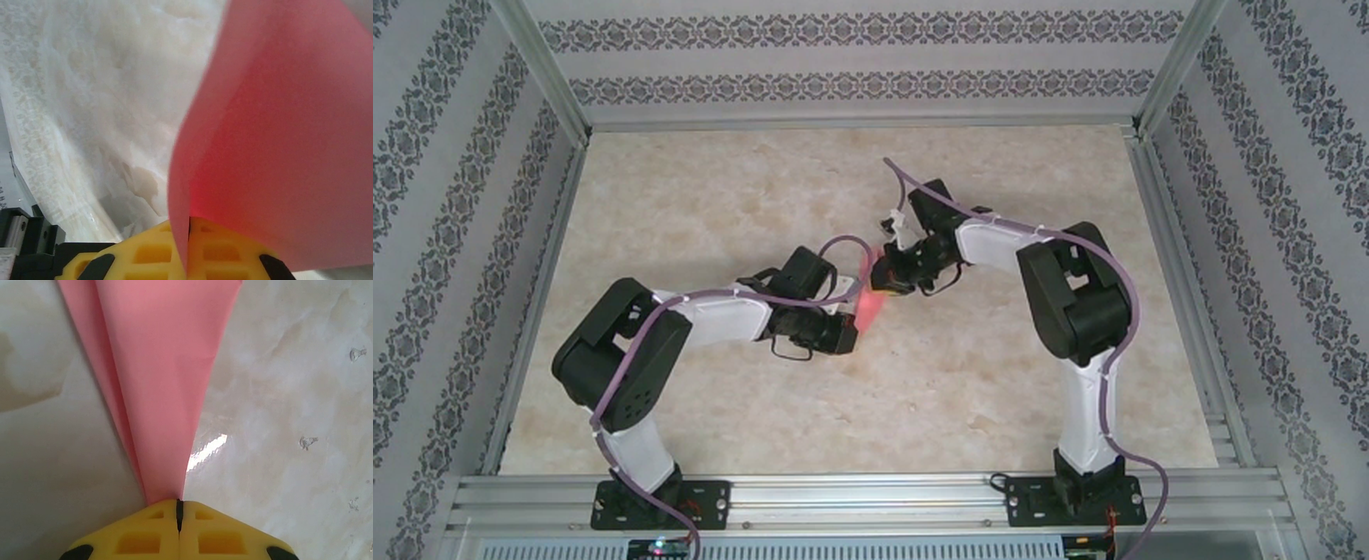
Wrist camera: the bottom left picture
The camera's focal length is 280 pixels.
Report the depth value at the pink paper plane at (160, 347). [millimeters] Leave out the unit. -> 82
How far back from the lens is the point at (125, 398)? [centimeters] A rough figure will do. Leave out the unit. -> 8
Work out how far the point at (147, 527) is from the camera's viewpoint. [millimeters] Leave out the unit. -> 73
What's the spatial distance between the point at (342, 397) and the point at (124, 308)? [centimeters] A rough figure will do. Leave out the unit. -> 11
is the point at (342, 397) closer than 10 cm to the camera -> nope
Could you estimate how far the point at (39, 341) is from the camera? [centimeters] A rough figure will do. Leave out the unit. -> 7
